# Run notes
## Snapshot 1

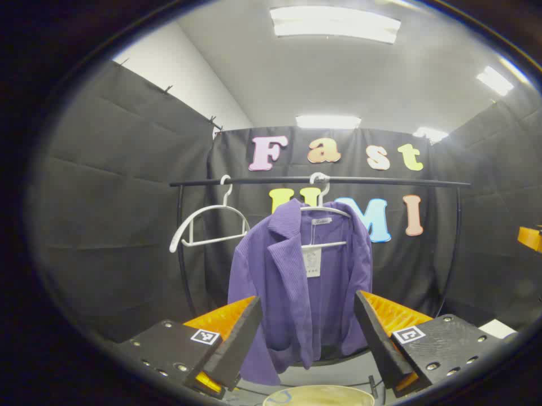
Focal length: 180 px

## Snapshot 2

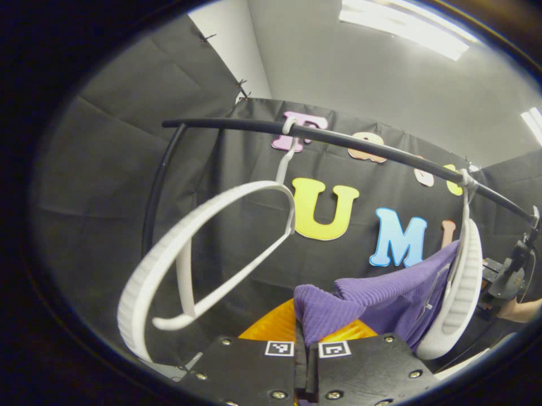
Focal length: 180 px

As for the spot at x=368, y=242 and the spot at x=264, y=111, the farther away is the spot at x=264, y=111.
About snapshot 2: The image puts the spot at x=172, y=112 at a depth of 63.8 cm.
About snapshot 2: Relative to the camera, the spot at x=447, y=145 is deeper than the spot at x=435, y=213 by 113.2 cm.
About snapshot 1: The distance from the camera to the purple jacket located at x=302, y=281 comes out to 29.7 cm.
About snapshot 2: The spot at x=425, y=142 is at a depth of 87.0 cm.
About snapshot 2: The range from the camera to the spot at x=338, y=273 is 69.6 cm.
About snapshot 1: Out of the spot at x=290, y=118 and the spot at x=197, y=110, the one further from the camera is the spot at x=290, y=118.
